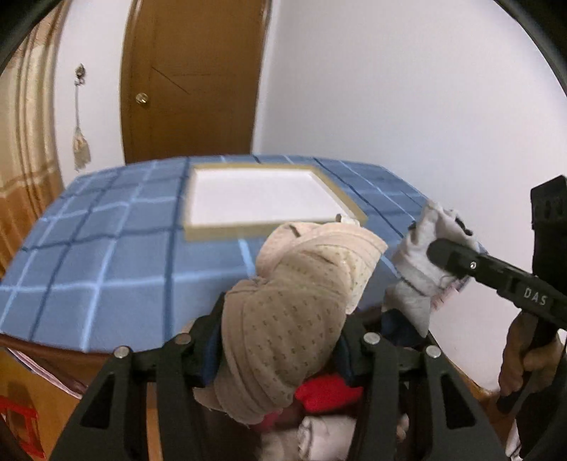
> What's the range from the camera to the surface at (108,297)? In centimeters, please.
20.1 cm
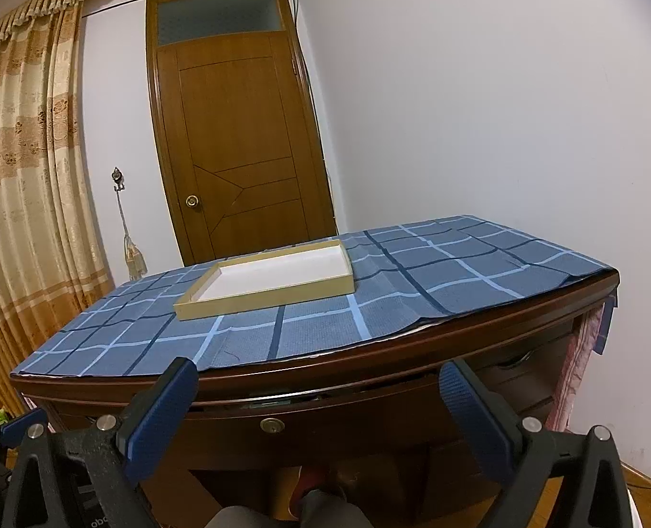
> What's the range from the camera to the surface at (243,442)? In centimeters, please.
31.2 cm
